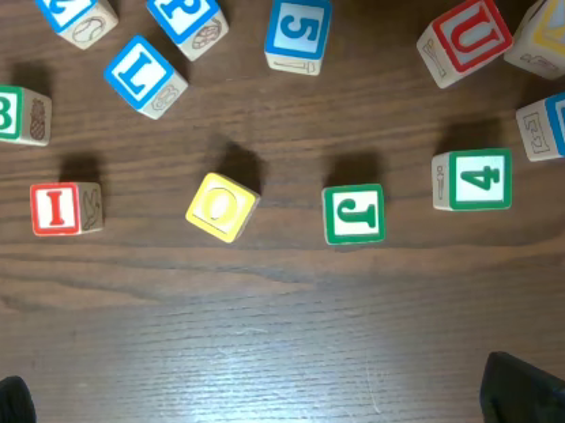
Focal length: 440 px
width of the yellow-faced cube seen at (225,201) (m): 0.031
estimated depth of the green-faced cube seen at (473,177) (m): 0.221
